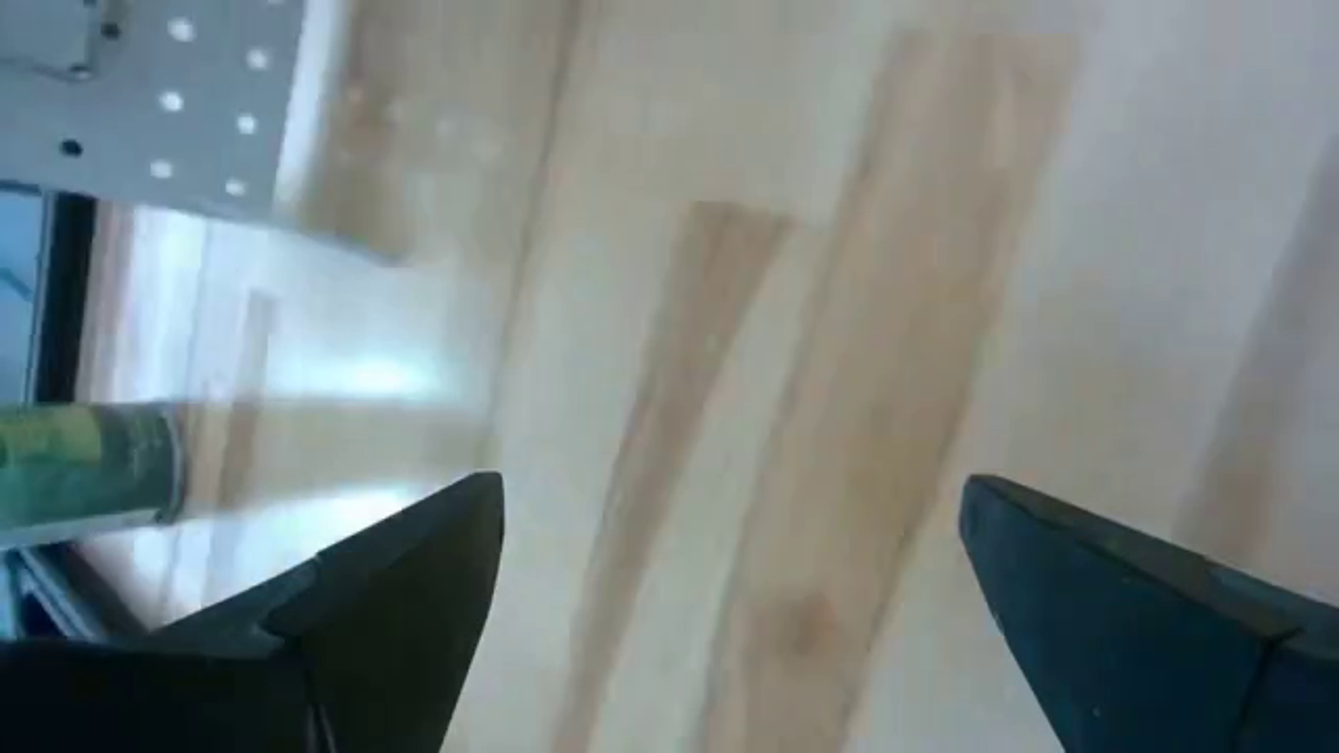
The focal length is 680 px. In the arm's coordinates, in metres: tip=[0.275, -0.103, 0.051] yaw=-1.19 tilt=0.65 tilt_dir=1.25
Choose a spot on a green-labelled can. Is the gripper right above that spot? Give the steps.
Green-labelled can: at (91, 457)
Spot straight below the gripper: (852, 471)
Error right in the image ≈ -0.334 m
Error up in the image ≈ -0.002 m
Image right, in the arm's axes = (cos(yaw), sin(yaw)) = (cos(-1.19), sin(-1.19)) = (0.372, -0.928)
Image up, in the arm's axes = (-sin(yaw), cos(yaw)) = (0.928, 0.372)
Move = error right × image right + error up × image up = -0.334 × (0.372, -0.928) + (-0.002) × (0.928, 0.372) = (-0.126, 0.309) m
New position = tip + move = (0.275, -0.103) + (-0.126, 0.309) = (0.149, 0.206) m
Distance to move = √((-0.126)² + 0.309²) = 0.334 m
Lined up (within 0.02 m)? 0.334 ≥ 0.02, so no
